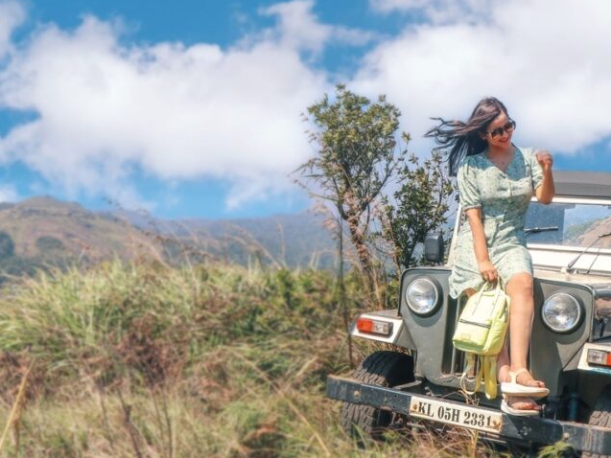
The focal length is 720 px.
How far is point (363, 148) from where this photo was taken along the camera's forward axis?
550cm

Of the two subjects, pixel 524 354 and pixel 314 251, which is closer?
pixel 524 354

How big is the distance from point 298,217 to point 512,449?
2.52 m

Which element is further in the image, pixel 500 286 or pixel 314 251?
pixel 314 251

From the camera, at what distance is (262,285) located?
293 inches

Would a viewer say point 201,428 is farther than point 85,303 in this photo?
No

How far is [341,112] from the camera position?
5.56 m

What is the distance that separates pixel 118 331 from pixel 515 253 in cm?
392

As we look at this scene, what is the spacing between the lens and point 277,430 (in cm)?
476

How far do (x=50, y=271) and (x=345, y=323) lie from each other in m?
3.57

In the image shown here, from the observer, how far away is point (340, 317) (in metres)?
6.14

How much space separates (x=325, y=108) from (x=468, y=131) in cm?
166

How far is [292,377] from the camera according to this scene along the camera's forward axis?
5.71 meters

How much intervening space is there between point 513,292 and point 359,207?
1.62 m

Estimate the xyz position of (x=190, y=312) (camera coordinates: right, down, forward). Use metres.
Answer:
(-1.08, 0.79, 6.80)

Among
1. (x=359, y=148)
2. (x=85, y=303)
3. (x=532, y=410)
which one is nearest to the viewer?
(x=532, y=410)

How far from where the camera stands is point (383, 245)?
544 centimetres

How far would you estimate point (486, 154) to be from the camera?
4210 mm

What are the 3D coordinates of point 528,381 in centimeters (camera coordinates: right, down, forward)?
(112, 77, 372)

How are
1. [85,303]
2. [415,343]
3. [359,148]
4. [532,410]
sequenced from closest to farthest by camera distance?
[532,410], [415,343], [359,148], [85,303]

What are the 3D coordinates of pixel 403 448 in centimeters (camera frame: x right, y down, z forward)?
(56, 127, 428)

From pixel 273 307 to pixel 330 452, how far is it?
2.62m

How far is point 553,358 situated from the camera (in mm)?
4046
